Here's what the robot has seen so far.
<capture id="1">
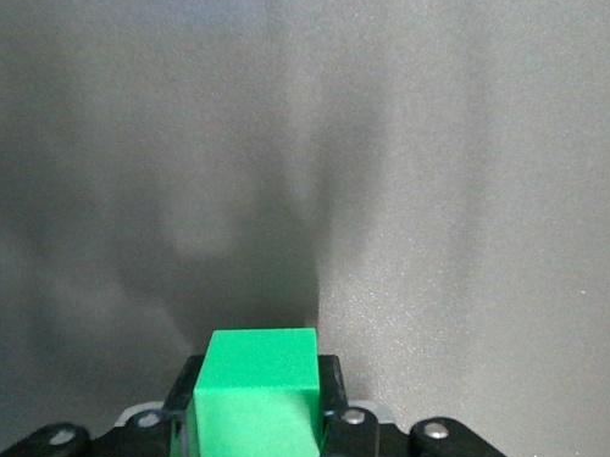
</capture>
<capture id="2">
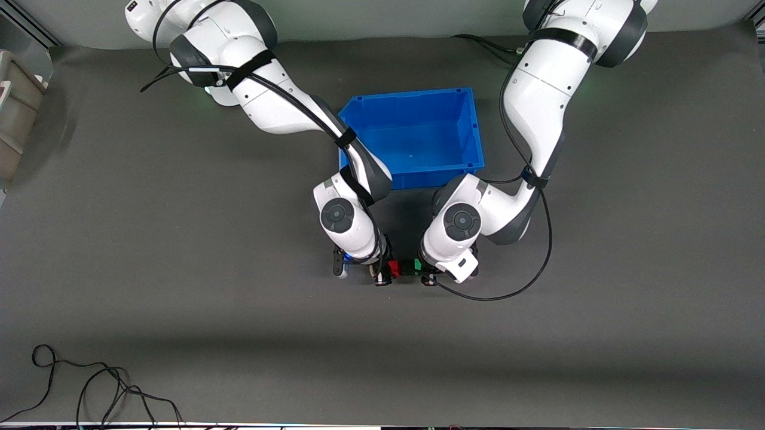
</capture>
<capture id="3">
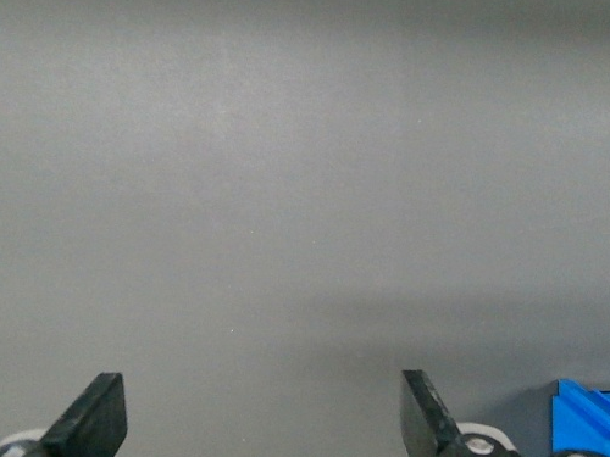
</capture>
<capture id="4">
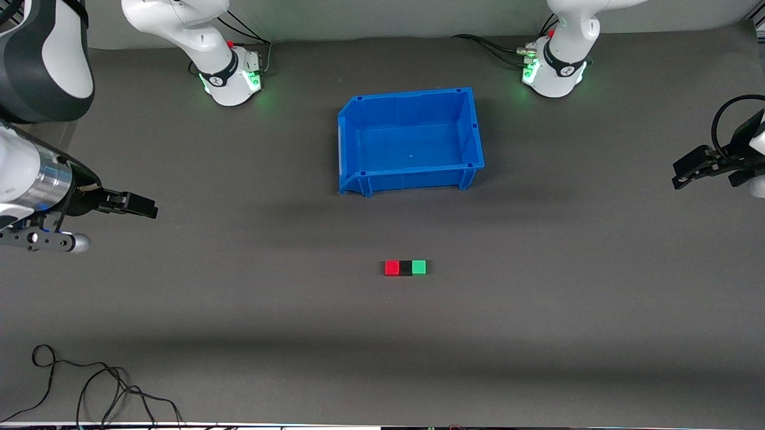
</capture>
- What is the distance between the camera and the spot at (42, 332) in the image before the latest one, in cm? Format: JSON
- {"value_cm": 58.8}
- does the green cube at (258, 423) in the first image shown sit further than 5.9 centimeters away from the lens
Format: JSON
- {"value": true}
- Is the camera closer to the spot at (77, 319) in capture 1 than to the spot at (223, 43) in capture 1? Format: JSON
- {"value": false}
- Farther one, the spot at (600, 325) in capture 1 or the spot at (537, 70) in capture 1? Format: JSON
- {"value": "spot at (600, 325) in capture 1"}
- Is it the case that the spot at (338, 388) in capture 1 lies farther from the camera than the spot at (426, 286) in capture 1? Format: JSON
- {"value": false}
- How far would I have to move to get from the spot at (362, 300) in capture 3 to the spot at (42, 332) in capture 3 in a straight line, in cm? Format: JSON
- {"value_cm": 40.6}
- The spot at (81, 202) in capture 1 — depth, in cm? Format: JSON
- {"value_cm": 16.1}
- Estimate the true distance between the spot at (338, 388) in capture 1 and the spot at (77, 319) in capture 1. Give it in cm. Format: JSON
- {"value_cm": 10.3}
